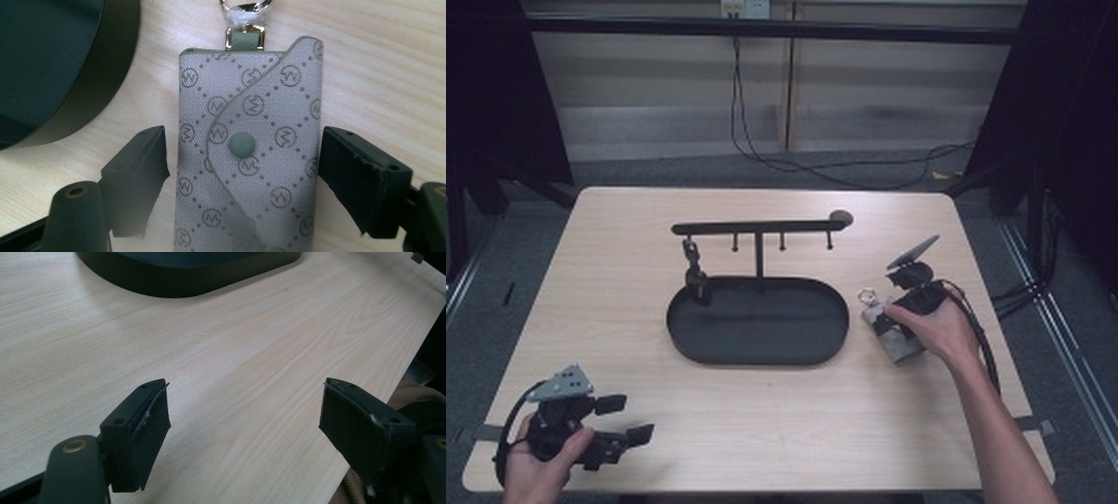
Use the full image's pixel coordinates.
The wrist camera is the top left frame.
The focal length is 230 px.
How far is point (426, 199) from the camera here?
5.7 centimetres

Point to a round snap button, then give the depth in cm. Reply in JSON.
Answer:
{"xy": [242, 144], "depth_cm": 9.0}

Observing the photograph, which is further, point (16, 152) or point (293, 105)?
point (16, 152)

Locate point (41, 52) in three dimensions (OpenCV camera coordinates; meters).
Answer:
(-0.101, -0.041, 0.126)

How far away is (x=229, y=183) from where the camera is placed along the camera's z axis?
9.1 cm

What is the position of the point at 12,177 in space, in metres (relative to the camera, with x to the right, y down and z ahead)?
(-0.125, 0.030, 0.135)

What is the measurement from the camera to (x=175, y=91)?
12.1 cm

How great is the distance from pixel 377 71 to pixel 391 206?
7.3 centimetres

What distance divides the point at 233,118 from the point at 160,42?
0.063 metres

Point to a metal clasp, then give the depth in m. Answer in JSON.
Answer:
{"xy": [244, 10], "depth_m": 0.106}

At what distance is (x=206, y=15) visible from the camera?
0.117 meters

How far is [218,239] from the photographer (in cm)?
10.1

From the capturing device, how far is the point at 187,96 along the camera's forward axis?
10.0 centimetres

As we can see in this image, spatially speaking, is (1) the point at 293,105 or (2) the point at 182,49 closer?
(1) the point at 293,105

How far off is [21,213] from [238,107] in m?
0.146

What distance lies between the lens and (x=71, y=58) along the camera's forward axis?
12.4 centimetres

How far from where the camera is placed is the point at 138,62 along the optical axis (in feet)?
0.403

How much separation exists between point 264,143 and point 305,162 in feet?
0.060
